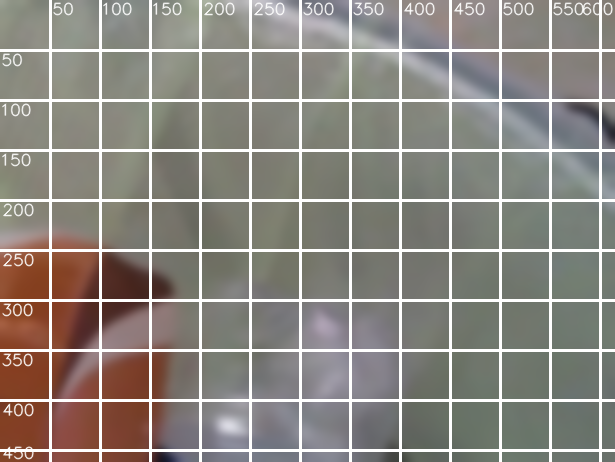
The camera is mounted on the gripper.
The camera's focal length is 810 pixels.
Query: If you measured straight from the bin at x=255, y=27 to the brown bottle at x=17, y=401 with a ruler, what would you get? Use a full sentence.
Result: The estimated distance from the brown bottle at x=17, y=401 to the bin at x=255, y=27 is 9.3 centimetres.
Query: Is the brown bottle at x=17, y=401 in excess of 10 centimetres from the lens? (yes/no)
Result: yes
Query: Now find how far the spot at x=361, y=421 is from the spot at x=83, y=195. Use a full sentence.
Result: Going straight from the spot at x=83, y=195 to the spot at x=361, y=421 covers 9.2 centimetres.
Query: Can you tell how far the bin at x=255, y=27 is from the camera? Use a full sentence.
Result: In this image, the depth of the bin at x=255, y=27 is roughly 15.2 centimetres.
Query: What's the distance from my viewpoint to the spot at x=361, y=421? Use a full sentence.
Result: Measured from the camera, the spot at x=361, y=421 is 20.9 centimetres away.
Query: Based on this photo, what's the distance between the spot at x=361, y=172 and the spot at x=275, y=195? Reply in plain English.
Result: Straight-line distance, the spot at x=361, y=172 to the spot at x=275, y=195: 3.1 centimetres.
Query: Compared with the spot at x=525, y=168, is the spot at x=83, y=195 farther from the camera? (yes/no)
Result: yes
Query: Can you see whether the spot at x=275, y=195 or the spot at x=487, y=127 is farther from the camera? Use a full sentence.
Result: Between the spot at x=275, y=195 and the spot at x=487, y=127, the one lying at greater depth is the spot at x=275, y=195.
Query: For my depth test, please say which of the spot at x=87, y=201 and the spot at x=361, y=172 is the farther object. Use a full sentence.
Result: Between the spot at x=87, y=201 and the spot at x=361, y=172, the more distant from the lens is the spot at x=87, y=201.
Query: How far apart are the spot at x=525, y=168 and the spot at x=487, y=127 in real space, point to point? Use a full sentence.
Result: As the crow flies, the spot at x=525, y=168 to the spot at x=487, y=127 is 0.9 centimetres.
